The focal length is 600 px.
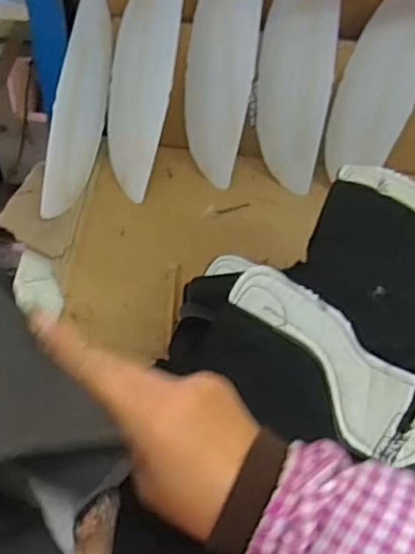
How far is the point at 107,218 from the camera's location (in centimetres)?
62.1

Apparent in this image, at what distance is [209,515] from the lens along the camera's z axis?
0.28 m

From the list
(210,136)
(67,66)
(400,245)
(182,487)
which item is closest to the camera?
(182,487)

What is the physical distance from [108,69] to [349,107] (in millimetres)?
246

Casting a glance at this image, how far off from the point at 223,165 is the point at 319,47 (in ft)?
0.47

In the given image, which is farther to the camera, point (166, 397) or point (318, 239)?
point (318, 239)

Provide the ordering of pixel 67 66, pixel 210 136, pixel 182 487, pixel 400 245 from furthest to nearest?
pixel 210 136 > pixel 67 66 > pixel 400 245 > pixel 182 487

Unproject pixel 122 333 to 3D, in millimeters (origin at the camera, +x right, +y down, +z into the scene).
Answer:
(-78, 52, 547)

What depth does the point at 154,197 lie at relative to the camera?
63.9 cm

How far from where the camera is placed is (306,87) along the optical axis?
61.5 centimetres

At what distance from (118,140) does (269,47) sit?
0.17 metres

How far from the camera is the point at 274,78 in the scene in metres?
0.62

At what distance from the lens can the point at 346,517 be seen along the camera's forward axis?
0.888 ft

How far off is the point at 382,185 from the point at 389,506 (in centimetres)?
28.8

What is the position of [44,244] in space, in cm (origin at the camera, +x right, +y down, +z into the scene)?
(-16.2, -3.2, 59.1)

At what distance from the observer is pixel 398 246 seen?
1.545 ft

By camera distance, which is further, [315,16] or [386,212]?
[315,16]

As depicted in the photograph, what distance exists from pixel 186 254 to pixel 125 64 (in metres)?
0.20

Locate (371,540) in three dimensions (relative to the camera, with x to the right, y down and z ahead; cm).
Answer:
(7.1, 11.5, 26.4)

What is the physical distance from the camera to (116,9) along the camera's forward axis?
0.60m

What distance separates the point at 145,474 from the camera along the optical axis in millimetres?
282

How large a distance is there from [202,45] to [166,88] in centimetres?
6.1

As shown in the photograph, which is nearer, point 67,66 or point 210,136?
point 67,66
